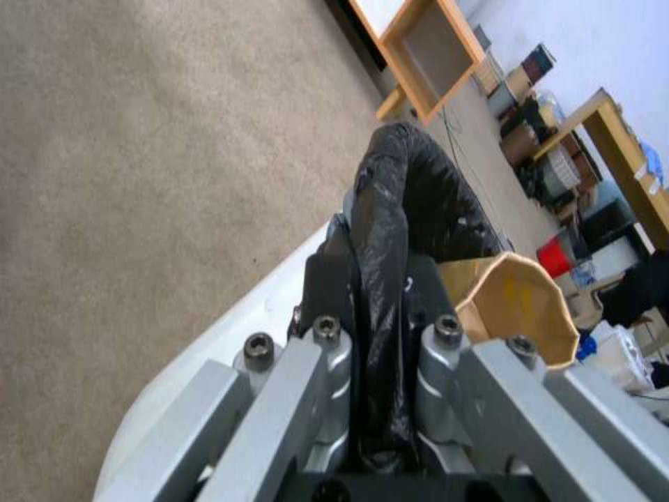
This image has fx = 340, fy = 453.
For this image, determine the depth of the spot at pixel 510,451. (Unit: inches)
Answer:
2.6 inches from the camera.
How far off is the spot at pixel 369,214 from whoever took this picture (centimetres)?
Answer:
That's 11.7 centimetres.
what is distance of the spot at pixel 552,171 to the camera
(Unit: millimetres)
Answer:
It's 3137 millimetres away.
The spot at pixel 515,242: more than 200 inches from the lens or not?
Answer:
no
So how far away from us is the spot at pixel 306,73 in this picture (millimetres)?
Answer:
About 1158 millimetres from the camera.
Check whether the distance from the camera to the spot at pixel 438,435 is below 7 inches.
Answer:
yes
